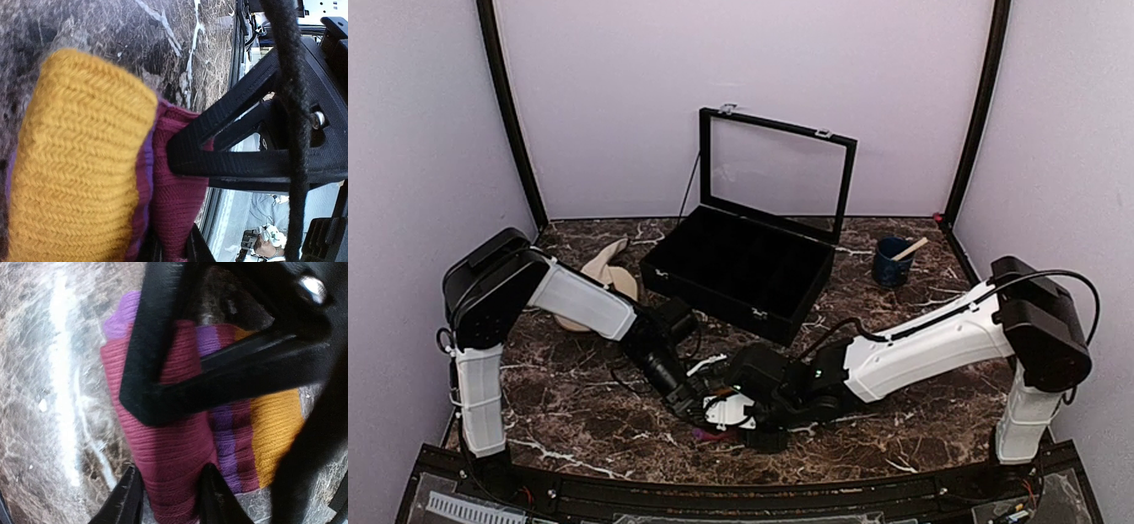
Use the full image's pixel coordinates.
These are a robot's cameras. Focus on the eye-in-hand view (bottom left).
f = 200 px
Estimate the distance from the fingertips to the magenta-pink sock at (175, 438). Report lengths in millimetres. Roughly is fine. Tell me briefly. -> 21 mm in a straight line.
